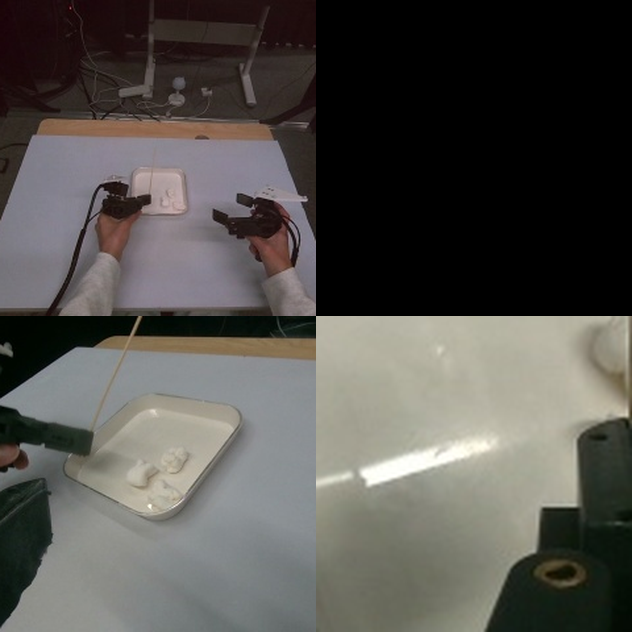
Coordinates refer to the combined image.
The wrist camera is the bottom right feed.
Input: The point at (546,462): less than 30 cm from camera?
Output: Yes.
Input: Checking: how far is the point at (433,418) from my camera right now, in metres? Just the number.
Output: 0.15
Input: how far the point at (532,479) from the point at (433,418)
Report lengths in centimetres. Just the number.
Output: 3
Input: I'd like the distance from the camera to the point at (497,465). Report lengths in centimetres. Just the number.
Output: 15
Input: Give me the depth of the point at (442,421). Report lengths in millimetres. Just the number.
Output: 149
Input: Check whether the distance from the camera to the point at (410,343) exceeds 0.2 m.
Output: No.
